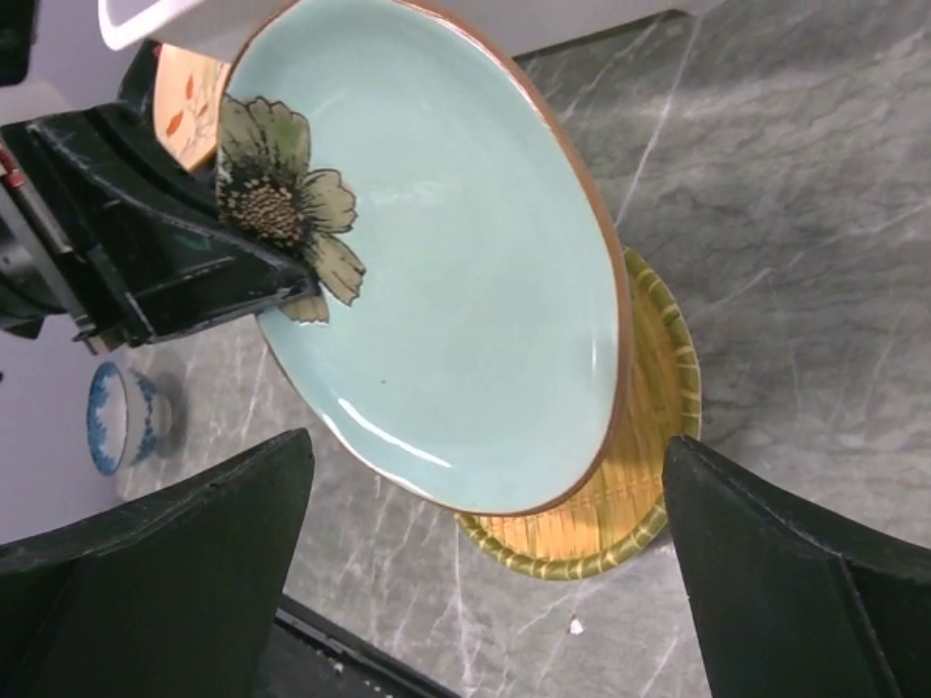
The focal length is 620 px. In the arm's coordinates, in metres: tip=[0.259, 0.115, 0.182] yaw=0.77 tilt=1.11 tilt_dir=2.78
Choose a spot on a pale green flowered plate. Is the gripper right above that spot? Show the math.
Pale green flowered plate: pixel (393, 155)
Where the gripper would land: (606, 439)
Gap right in the picture ≈ -0.061 m
Gap up in the picture ≈ 0.097 m
Picture right, in the arm's axes = (cos(yaw), sin(yaw)) = (cos(0.77), sin(0.77)) = (0.718, 0.696)
Picture up, in the arm's axes = (-sin(yaw), cos(yaw)) = (-0.696, 0.718)
Move = gap right · picture right + gap up · picture up = -0.061 · (0.718, 0.696) + 0.097 · (-0.696, 0.718) = (-0.111, 0.027) m
New position = tip + move = (0.259, 0.115) + (-0.111, 0.027) = (0.148, 0.142) m
Length of the move = √((-0.111)² + 0.027²) = 0.114 m
Lined up (within 0.02 m)? 0.114 ≥ 0.02, so no
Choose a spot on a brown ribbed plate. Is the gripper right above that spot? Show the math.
Brown ribbed plate: pixel (594, 530)
Where the gripper would land: (606, 439)
Gap right in the picture ≈ -0.062 m
Gap up in the picture ≈ -0.048 m
Picture right, in the arm's axes = (cos(yaw), sin(yaw)) = (cos(0.77), sin(0.77)) = (0.718, 0.696)
Picture up, in the arm's axes = (-sin(yaw), cos(yaw)) = (-0.696, 0.718)
Move = gap right · picture right + gap up · picture up = -0.062 · (0.718, 0.696) + (-0.048) · (-0.696, 0.718) = (-0.011, -0.078) m
New position = tip + move = (0.259, 0.115) + (-0.011, -0.078) = (0.248, 0.037) m
Length of the move = √((-0.011)² + (-0.078)²) = 0.079 m
Lined up (within 0.02 m)? 0.079 ≥ 0.02, so no
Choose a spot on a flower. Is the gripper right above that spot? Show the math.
Flower: pixel (297, 209)
Where the gripper would land: (606, 439)
Gap right in the picture ≈ -0.127 m
Gap up in the picture ≈ 0.094 m
Picture right, in the arm's axes = (cos(yaw), sin(yaw)) = (cos(0.77), sin(0.77)) = (0.718, 0.696)
Picture up, in the arm's axes = (-sin(yaw), cos(yaw)) = (-0.696, 0.718)
Move = gap right · picture right + gap up · picture up = -0.127 · (0.718, 0.696) + 0.094 · (-0.696, 0.718) = (-0.157, -0.021) m
New position = tip + move = (0.259, 0.115) + (-0.157, -0.021) = (0.102, 0.094) m
Length of the move = √((-0.157)² + (-0.021)²) = 0.158 m
Lined up (within 0.02 m)? 0.158 ≥ 0.02, so no
